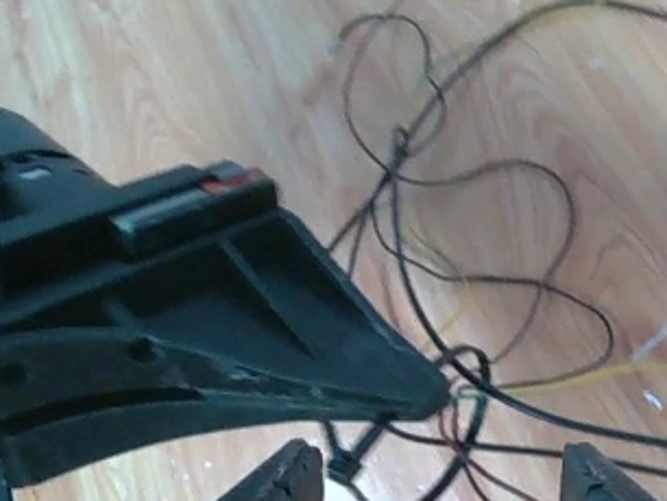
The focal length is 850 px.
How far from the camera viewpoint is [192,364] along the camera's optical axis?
231mm

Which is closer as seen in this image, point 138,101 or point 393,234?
point 393,234

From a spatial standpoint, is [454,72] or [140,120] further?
[140,120]

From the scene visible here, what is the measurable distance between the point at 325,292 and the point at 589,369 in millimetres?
145

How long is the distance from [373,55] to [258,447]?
0.222 meters

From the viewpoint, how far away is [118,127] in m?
0.592

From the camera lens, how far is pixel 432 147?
17.14 inches

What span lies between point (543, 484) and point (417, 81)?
8.84 inches

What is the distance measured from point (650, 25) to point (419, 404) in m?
0.251

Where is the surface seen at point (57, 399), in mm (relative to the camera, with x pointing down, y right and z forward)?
(40, -72, 231)

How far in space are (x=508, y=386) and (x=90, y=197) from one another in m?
0.194

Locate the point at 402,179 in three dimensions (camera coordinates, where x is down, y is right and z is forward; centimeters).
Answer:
(-3.5, 3.6, 43.9)

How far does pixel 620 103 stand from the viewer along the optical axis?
383 millimetres

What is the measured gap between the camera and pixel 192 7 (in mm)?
592

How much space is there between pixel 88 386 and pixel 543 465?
194mm

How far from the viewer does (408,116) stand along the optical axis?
17.80 inches

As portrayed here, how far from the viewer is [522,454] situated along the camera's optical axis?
347 millimetres

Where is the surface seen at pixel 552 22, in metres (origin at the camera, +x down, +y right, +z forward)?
(-0.112, 0.108, 0.422)

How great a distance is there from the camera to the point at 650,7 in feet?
1.289

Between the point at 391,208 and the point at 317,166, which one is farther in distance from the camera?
the point at 317,166

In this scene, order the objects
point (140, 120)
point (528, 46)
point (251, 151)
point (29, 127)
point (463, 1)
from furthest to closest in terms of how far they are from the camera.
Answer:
1. point (140, 120)
2. point (251, 151)
3. point (463, 1)
4. point (528, 46)
5. point (29, 127)

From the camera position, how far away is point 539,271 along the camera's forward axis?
0.375m

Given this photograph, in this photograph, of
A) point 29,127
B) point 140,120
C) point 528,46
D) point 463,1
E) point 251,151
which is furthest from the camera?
point 140,120
